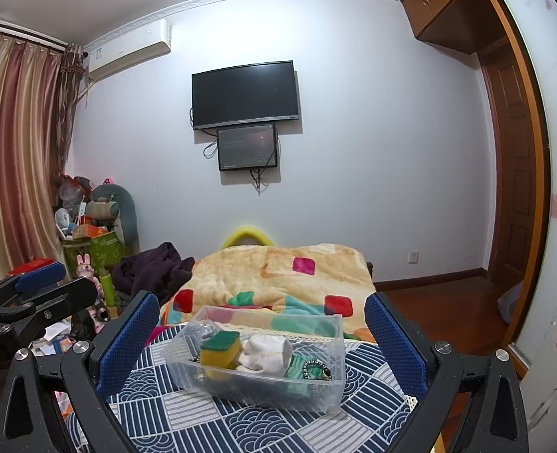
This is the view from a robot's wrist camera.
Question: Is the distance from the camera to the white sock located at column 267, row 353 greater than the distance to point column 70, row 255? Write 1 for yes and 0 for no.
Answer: 0

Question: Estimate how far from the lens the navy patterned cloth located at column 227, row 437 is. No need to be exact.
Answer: Looks like 0.22 m.

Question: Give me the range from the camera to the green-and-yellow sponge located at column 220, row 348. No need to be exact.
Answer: The depth is 0.27 m.

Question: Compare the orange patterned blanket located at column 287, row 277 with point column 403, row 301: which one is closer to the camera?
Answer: The orange patterned blanket located at column 287, row 277, by the look of it.

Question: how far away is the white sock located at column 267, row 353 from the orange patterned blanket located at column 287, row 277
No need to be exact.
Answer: Best guess: 0.55 m.

